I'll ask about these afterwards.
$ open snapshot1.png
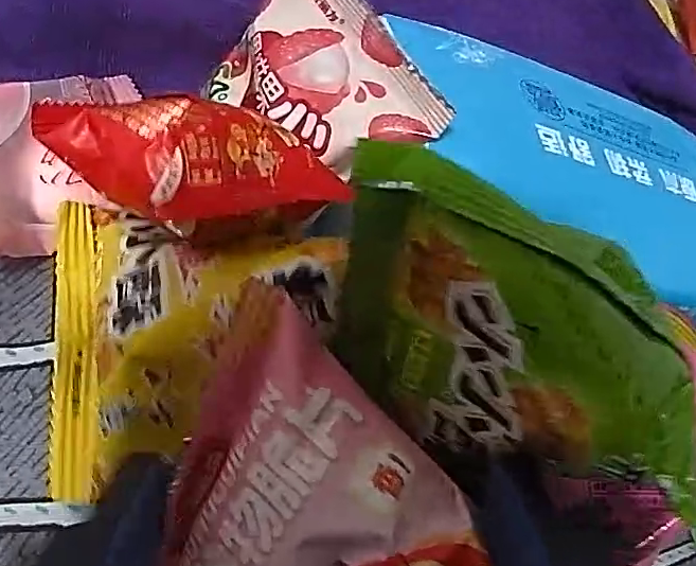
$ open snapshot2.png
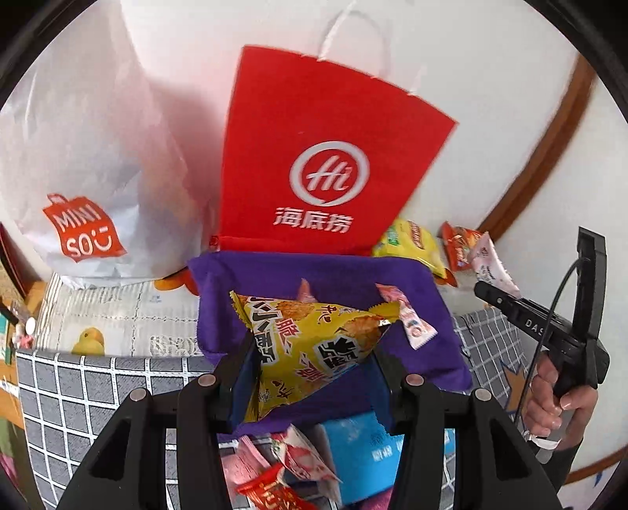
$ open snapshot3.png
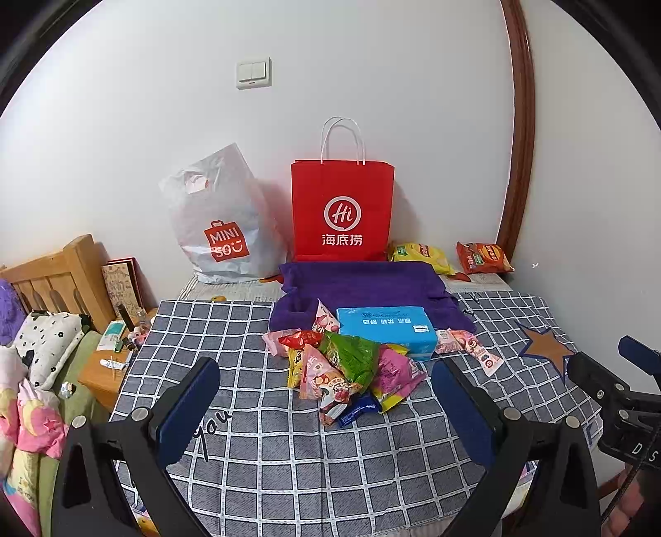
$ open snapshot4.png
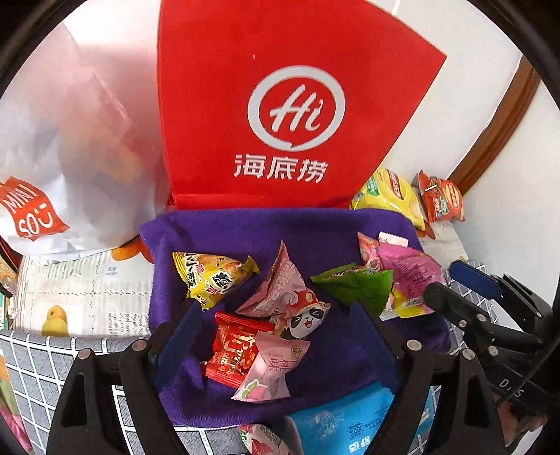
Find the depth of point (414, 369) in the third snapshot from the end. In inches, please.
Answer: The camera is 11.6 inches from point (414, 369) in the third snapshot from the end.
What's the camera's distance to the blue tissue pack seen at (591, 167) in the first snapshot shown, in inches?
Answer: 6.9 inches from the camera.
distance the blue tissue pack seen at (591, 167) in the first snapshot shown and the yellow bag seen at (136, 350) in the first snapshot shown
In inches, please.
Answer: About 5.2 inches, straight-line.
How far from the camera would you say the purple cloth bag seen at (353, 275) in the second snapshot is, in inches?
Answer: 14.1 inches, roughly.
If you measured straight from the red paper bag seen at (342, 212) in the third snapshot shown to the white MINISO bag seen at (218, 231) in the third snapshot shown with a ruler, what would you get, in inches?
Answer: About 11.1 inches.
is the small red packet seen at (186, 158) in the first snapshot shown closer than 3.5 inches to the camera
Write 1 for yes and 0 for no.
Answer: 0
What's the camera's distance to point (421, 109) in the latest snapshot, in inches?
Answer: Point (421, 109) in the latest snapshot sits about 10.6 inches away.
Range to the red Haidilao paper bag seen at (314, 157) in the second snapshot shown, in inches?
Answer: It's 8.7 inches away.
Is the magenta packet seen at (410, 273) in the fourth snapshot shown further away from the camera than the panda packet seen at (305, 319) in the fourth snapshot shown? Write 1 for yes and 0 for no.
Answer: 1
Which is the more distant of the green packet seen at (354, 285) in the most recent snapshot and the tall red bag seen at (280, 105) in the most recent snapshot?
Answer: The green packet lies farther out.
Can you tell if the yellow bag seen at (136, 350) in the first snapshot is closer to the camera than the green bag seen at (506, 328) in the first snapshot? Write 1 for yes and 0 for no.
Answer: 0
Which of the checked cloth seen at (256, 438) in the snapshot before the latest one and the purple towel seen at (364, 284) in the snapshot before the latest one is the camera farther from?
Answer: That would be the purple towel.
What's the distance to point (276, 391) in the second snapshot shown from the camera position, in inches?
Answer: About 3.8 inches.
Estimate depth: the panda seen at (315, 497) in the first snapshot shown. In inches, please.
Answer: 3.7 inches, roughly.
